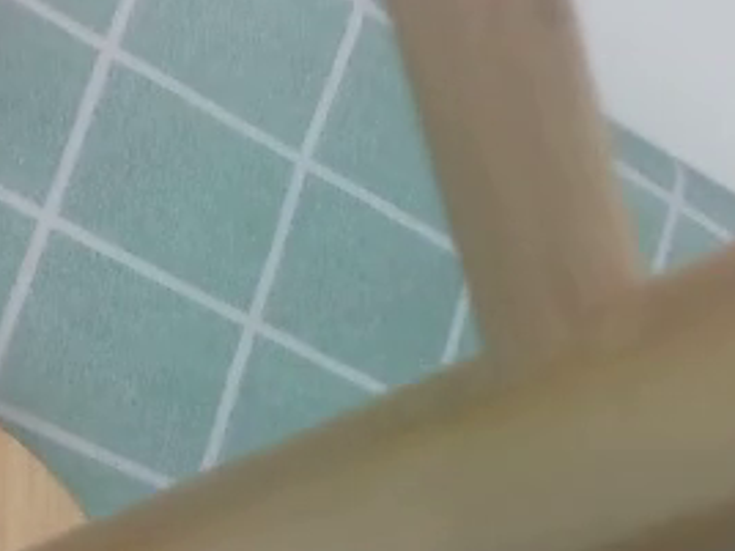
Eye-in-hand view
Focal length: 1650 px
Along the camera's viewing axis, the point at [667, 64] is 46 cm out.
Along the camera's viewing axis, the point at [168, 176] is 37 cm out.
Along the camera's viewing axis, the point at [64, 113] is 36 cm out.
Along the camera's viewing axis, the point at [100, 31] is 37 cm out.
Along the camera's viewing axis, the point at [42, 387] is 33 cm out.
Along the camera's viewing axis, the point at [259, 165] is 38 cm out.
